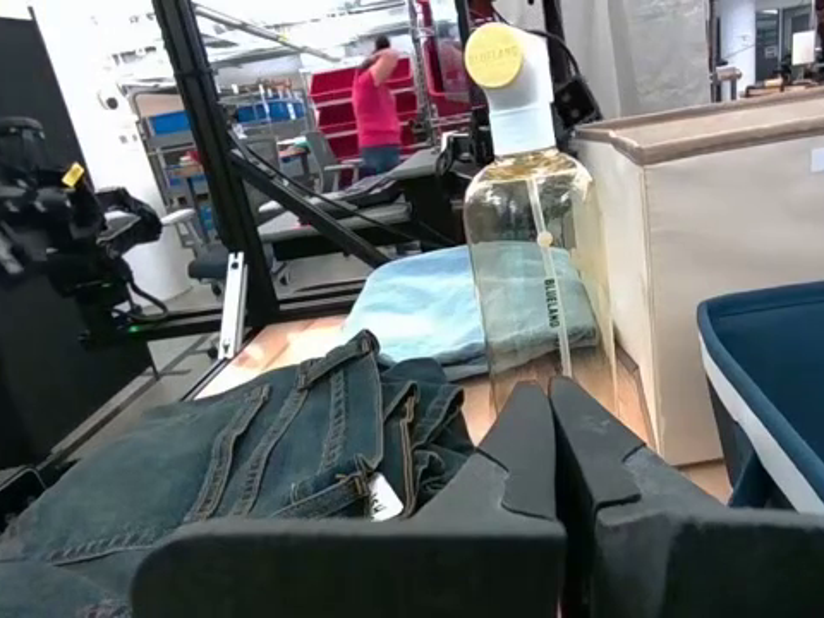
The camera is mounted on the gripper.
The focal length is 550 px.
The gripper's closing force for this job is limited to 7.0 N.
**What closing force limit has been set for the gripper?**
7.0 N

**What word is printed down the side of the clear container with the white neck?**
The word "BLUELAND" is printed down its side.

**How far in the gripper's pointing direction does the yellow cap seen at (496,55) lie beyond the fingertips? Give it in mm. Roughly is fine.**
about 195 millimeters

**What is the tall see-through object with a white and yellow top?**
A clear bottle

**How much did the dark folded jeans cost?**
The photo doesn't show what the jeans cost, so I can't tell.

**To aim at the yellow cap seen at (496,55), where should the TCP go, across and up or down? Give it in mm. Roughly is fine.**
2 millimeters left, 78 millimeters up

